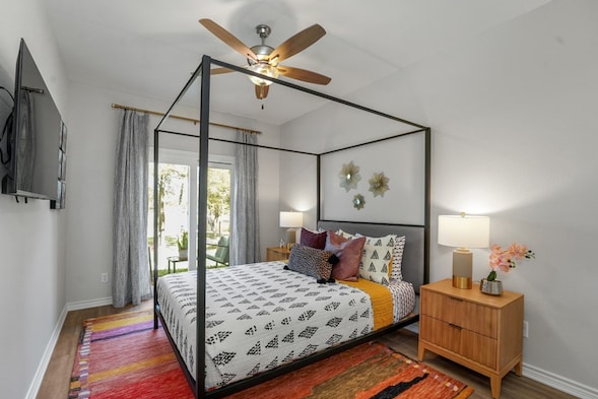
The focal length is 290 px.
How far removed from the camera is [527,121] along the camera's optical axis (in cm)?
235

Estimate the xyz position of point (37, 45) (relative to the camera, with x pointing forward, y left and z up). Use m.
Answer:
(2.08, 1.90, 1.12)

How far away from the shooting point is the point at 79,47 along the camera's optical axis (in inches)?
111

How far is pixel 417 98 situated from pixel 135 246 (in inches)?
152

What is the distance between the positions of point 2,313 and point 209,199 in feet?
10.7

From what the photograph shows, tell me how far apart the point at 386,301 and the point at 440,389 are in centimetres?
71

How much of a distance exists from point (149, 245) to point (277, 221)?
2120 mm

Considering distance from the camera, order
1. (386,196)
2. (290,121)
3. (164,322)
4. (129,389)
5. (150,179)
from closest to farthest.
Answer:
1. (129,389)
2. (164,322)
3. (386,196)
4. (150,179)
5. (290,121)

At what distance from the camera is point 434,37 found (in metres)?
2.68

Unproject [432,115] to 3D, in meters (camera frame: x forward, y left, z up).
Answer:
(2.98, -1.35, 0.85)

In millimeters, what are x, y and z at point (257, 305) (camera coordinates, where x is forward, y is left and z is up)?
(2094, 307, -778)

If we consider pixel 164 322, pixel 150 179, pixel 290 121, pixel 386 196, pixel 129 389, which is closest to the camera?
pixel 129 389

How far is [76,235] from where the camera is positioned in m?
3.55

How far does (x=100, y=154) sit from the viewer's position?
12.1 feet

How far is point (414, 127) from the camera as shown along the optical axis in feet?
10.3

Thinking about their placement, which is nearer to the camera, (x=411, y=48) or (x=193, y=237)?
(x=411, y=48)

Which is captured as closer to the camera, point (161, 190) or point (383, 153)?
point (383, 153)

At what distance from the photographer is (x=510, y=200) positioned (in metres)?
2.41

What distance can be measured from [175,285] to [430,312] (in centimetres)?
219

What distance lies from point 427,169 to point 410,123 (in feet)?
1.59

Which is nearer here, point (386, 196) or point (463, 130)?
point (463, 130)

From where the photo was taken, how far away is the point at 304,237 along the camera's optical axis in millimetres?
3473

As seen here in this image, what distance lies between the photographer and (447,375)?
2.22 metres
